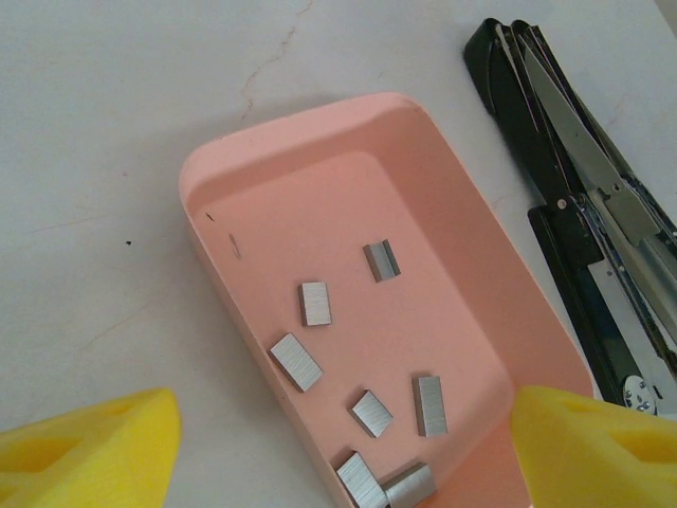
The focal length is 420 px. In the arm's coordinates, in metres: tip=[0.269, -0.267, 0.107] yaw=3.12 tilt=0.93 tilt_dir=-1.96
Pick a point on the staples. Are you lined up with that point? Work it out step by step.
Staples: pixel (302, 363)
Going straight down, the gripper lands at: (252, 417)
Gap right in the image ≈ 0.019 m
Gap up in the image ≈ 0.021 m
Image right, in the arm's axes = (cos(yaw), sin(yaw)) = (cos(3.12), sin(3.12)) = (-1.000, 0.022)
Image up, in the arm's axes = (-sin(yaw), cos(yaw)) = (-0.022, -1.000)
Move = gap right × image right + gap up × image up = 0.019 × (-1.000, 0.022) + 0.021 × (-0.022, -1.000) = (-0.019, -0.021) m
Target = tip + move = (0.269, -0.267) + (-0.019, -0.021) = (0.250, -0.288) m
Distance to move = √((-0.019)² + (-0.021)²) = 0.028 m
Lined up (within 0.02 m)? 0.028 ≥ 0.02, so no
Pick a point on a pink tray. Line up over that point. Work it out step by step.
Pink tray: pixel (266, 139)
Going straight down, the gripper lands at: (252, 417)
Gap right in the image ≈ -0.011 m (as if seen from straight overhead; perspective puts the point's pixel right of the landing spot)
Gap up in the image ≈ 0.107 m
Image right, in the arm's axes = (cos(yaw), sin(yaw)) = (cos(3.12), sin(3.12)) = (-1.000, 0.022)
Image up, in the arm's axes = (-sin(yaw), cos(yaw)) = (-0.022, -1.000)
Move = gap right × image right + gap up × image up = -0.011 × (-1.000, 0.022) + 0.107 × (-0.022, -1.000) = (0.009, -0.107) m
Target = tip + move = (0.269, -0.267) + (0.009, -0.107) = (0.278, -0.374) m
Distance to move = √(0.009² + (-0.107)²) = 0.107 m
Lined up before moving (within 0.02 m)? 0.107 ≥ 0.02, so no
